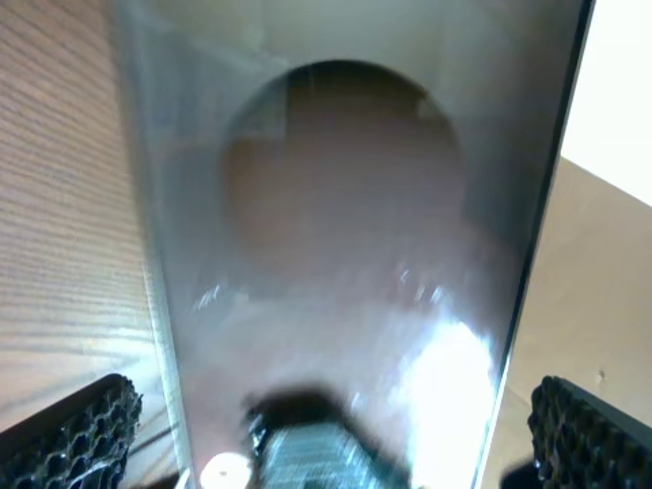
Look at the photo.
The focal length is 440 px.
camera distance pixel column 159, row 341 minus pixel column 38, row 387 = 2.6 in
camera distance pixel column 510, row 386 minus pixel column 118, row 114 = 22.3 in
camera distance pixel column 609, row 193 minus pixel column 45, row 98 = 24.1 in
